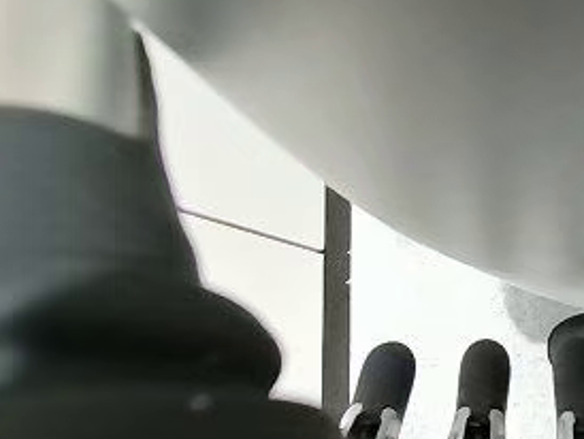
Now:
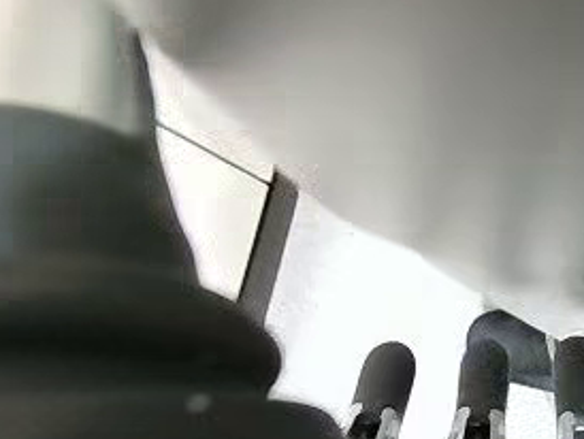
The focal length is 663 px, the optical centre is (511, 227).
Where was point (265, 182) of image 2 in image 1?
[317, 252]
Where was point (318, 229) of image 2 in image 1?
[376, 284]
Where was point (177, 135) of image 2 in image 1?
[231, 228]
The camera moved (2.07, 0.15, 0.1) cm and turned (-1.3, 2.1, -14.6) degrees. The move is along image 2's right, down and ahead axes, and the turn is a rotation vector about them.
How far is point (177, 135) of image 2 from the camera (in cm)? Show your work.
In image 1: (231, 228)
Lens distortion: too large to triangulate
Depth by eye ≈ 44.3 cm
